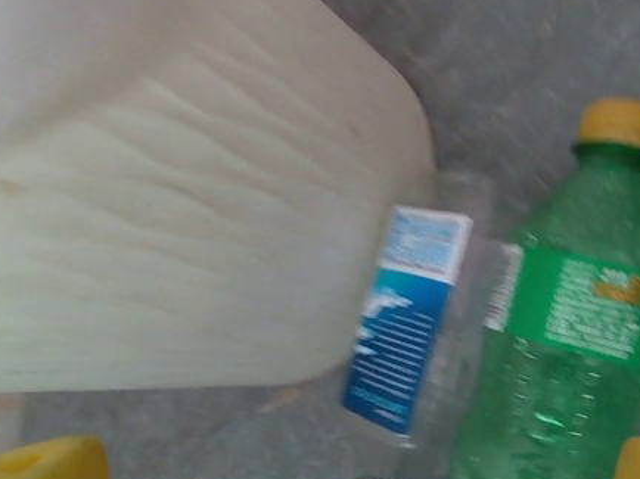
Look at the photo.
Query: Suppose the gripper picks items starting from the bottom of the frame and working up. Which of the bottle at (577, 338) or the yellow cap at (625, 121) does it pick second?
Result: the yellow cap
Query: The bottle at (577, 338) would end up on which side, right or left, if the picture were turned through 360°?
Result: right
